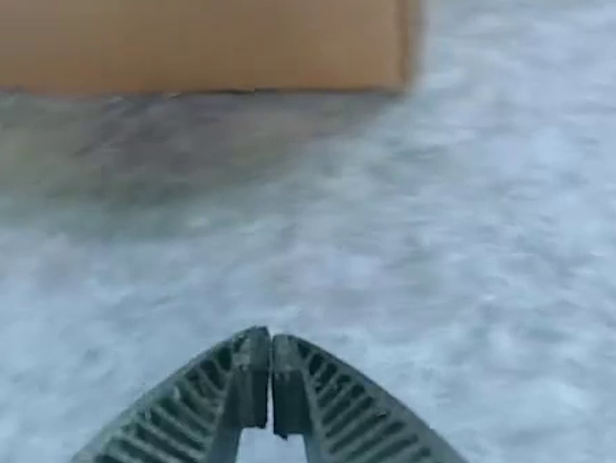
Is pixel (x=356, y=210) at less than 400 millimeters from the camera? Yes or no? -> yes
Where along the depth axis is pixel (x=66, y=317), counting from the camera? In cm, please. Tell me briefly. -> The camera sees pixel (x=66, y=317) at a depth of 19.1 centimeters.
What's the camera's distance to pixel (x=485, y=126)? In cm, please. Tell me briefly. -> The depth of pixel (x=485, y=126) is 18.5 centimeters.
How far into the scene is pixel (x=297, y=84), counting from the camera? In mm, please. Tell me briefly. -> From the lens, pixel (x=297, y=84) is about 200 millimeters away.
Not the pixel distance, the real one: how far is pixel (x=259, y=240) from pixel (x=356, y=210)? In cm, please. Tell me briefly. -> In the real scene, pixel (x=259, y=240) and pixel (x=356, y=210) are separated by 3.1 centimeters, point to point.
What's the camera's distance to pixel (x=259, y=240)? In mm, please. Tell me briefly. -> From the viewpoint of this photo, pixel (x=259, y=240) is 187 millimeters away.
